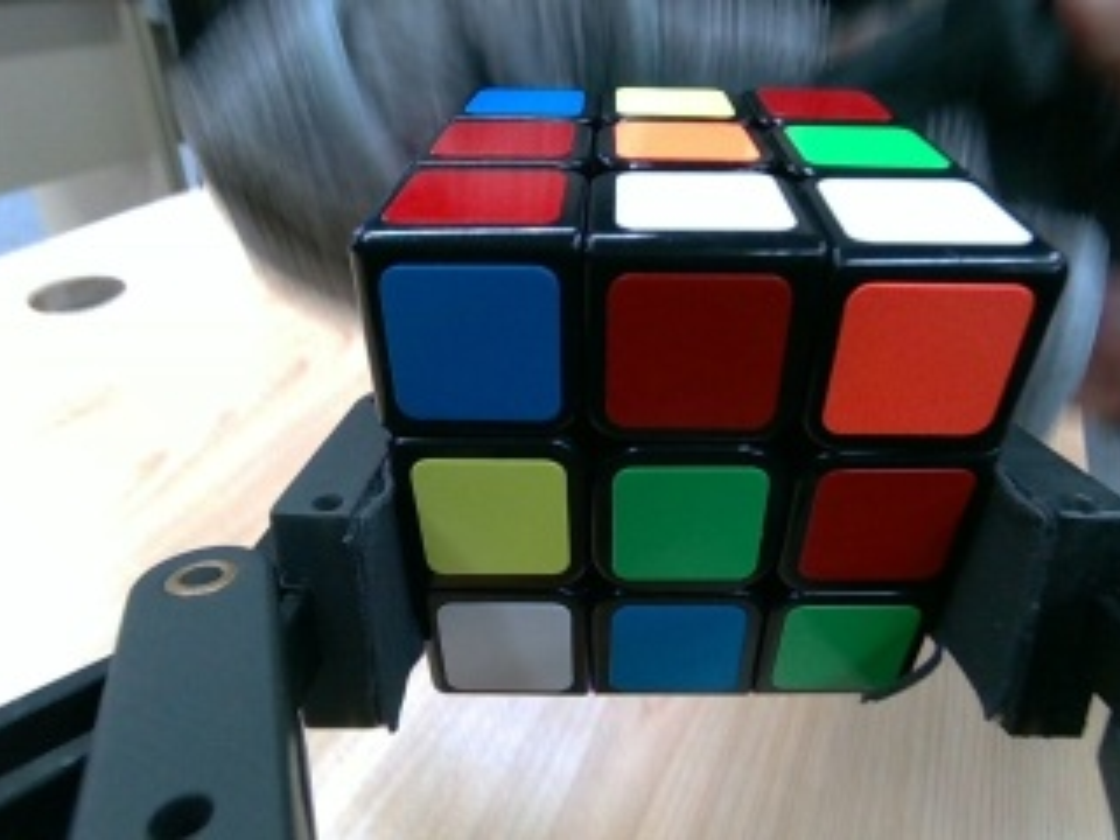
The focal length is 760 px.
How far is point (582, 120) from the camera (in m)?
0.095
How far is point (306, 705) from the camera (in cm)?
8.0
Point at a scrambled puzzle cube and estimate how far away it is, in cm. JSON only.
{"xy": [694, 397], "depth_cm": 7.7}
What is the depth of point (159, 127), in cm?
168.3
